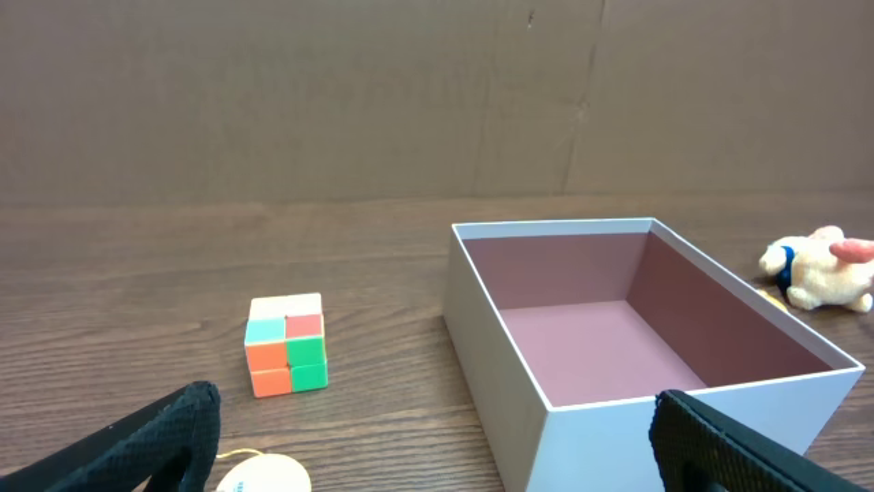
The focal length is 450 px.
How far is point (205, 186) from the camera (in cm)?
55.9
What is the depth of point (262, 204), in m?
0.58
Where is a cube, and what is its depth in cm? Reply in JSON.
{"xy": [283, 343], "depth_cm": 28.4}
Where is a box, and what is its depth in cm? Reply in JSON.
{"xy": [598, 316], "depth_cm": 41.6}
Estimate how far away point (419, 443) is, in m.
0.28
